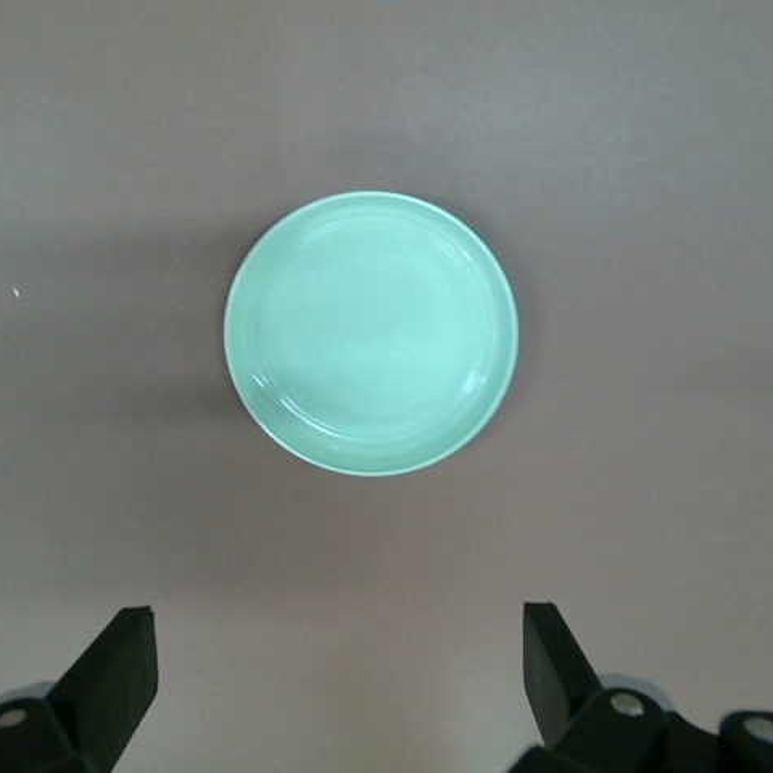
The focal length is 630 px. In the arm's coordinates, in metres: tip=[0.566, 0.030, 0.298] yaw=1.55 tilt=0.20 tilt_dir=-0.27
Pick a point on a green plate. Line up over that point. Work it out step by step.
Green plate: at (371, 337)
Spot straight below the gripper: (380, 349)
Gap right in the image: about -0.006 m
Gap up in the image: about 0.009 m
Image right, in the arm's axes = (cos(yaw), sin(yaw)) = (cos(1.55), sin(1.55)) = (0.021, 1.000)
Image up, in the arm's axes = (-sin(yaw), cos(yaw)) = (-1.000, 0.021)
Move = gap right * image right + gap up * image up = -0.006 * (0.021, 1.000) + 0.009 * (-1.000, 0.021) = (-0.009, -0.006) m
New position = tip + move = (0.566, 0.030) + (-0.009, -0.006) = (0.557, 0.024) m
Distance to move = sqrt((-0.009)^2 + (-0.006)^2) = 0.011 m
Lined up before the move (within 0.02 m)? 0.011 < 0.02, so yes
